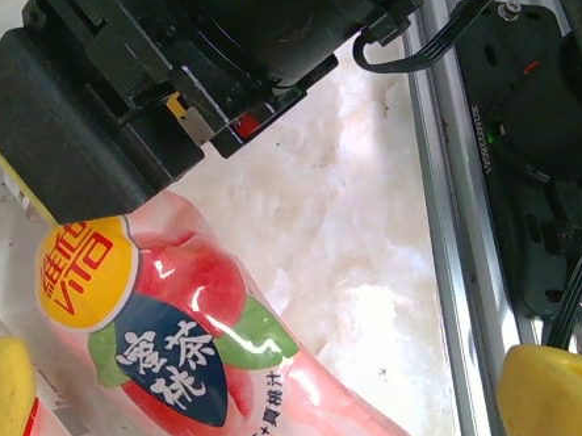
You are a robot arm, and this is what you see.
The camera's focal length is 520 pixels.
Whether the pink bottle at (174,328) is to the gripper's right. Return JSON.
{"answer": false}

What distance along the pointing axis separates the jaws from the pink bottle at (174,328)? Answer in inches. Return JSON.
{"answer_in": 2.2}

